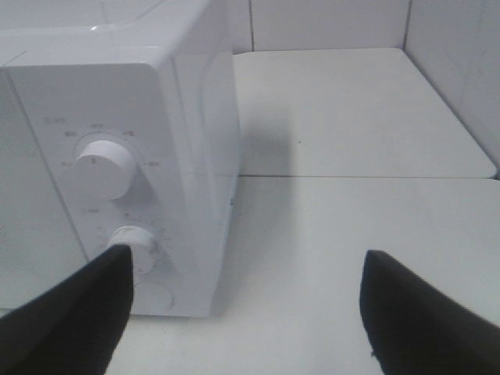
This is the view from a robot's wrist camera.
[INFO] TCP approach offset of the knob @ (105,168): 13 centimeters
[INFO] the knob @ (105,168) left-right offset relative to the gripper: left 9 centimeters
